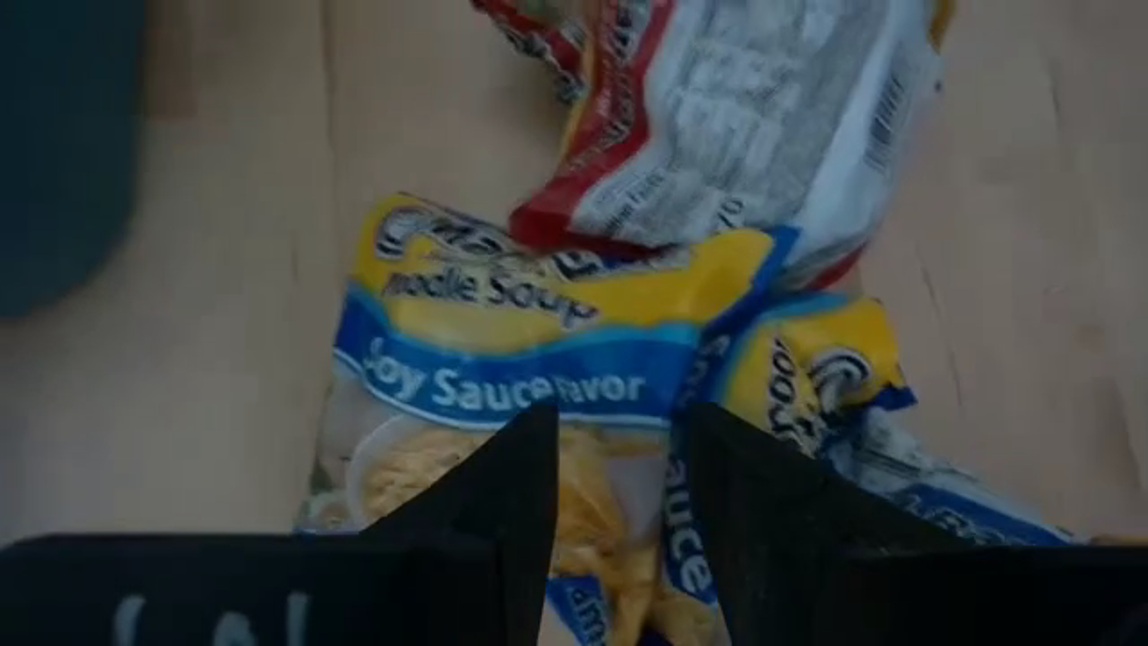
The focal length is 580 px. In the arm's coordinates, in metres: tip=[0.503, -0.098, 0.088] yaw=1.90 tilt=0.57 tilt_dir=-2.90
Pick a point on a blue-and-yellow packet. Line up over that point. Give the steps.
Blue-and-yellow packet: pixel (521, 366)
Going straight down, the gripper lands at: (626, 431)
Error right in the image ≈ -0.023 m
Error up in the image ≈ 0.014 m
Image right, in the arm's axes = (cos(yaw), sin(yaw)) = (cos(1.90), sin(1.90)) = (-0.323, 0.946)
Image up, in the arm's axes = (-sin(yaw), cos(yaw)) = (-0.946, -0.323)
Move = error right * image right + error up * image up = -0.023 * (-0.323, 0.946) + 0.014 * (-0.946, -0.323) = (-0.006, -0.026) m
Target = tip + move = (0.503, -0.098) + (-0.006, -0.026) = (0.497, -0.124) m
Length of the move = sqrt((-0.006)^2 + (-0.026)^2) = 0.027 m
Lined up before the move (within 0.02 m)? 0.027 >= 0.02, so no
